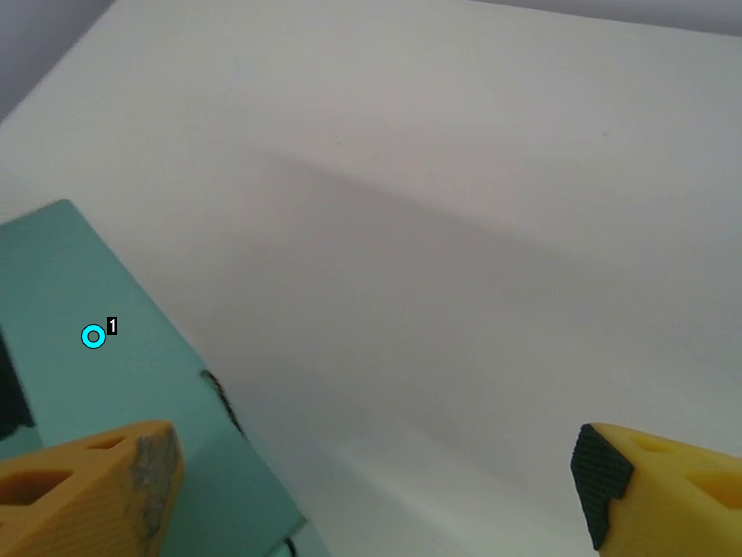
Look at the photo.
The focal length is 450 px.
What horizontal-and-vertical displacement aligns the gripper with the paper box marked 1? Roughly 8.2 centimeters left and 0.1 centimeters up.
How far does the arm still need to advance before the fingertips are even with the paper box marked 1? About 4.0 centimeters, forward only.
